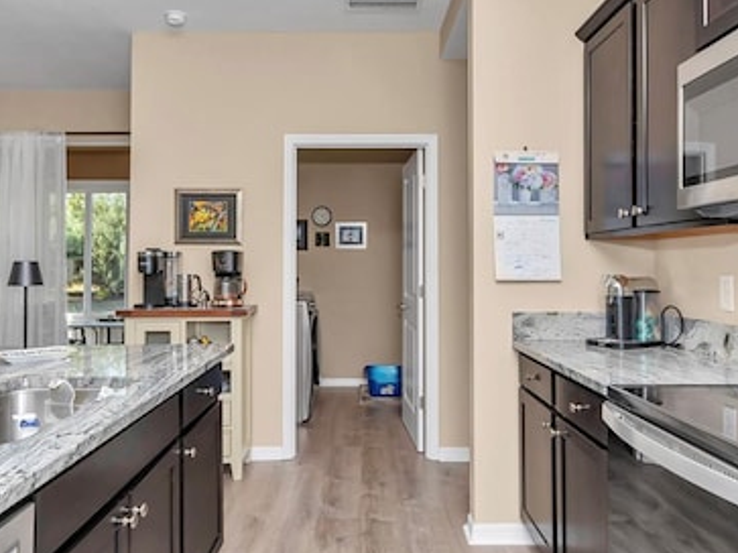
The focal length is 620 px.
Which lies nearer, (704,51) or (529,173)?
(704,51)

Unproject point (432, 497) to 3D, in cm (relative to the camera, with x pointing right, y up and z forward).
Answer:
(32, -115, 321)

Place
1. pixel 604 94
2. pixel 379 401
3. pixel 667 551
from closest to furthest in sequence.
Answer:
pixel 667 551, pixel 604 94, pixel 379 401

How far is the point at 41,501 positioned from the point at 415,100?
3.49 metres

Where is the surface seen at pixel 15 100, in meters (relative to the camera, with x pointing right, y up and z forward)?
(-2.90, 1.44, 5.08)

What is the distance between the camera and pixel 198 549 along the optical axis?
203 cm

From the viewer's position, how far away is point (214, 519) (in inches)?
90.1

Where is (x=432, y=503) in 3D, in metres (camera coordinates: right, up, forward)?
(0.32, -1.15, 3.12)

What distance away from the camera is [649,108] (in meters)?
2.20

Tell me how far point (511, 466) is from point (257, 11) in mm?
2861

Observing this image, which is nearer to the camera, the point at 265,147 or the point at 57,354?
the point at 57,354

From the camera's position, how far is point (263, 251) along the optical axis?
13.1ft

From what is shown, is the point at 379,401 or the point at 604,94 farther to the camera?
the point at 379,401

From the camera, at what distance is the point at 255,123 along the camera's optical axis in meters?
3.99

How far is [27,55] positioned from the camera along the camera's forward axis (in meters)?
4.35

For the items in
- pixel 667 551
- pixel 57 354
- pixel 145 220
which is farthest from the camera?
pixel 145 220

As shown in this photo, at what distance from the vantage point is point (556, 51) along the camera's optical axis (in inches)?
111

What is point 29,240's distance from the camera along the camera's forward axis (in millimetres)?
4654

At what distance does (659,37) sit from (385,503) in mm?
2345

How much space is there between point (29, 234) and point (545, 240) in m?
3.85

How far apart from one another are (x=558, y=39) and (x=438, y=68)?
1.29 metres

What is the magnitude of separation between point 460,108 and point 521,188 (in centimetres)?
145

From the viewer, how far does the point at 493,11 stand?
283cm
